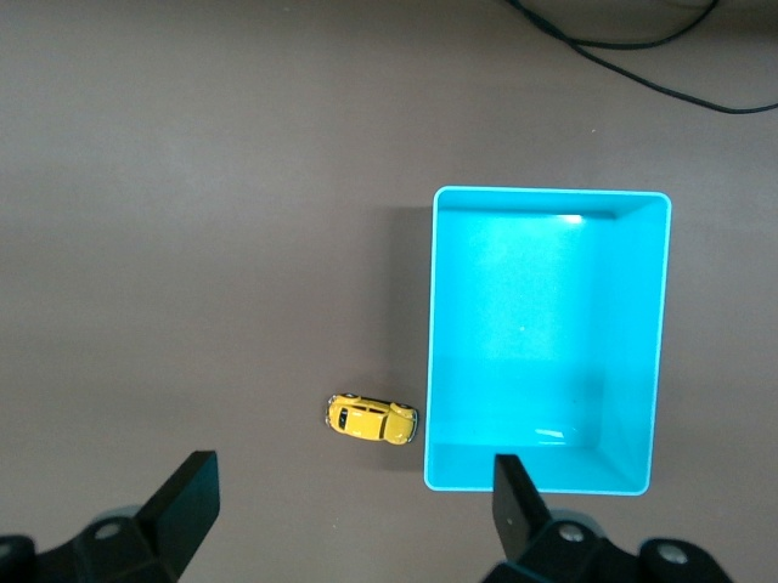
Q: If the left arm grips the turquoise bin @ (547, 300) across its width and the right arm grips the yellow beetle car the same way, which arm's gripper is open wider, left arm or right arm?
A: Left arm.
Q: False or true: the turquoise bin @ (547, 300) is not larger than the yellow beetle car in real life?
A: False.
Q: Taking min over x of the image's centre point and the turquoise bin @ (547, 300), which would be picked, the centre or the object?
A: The centre.
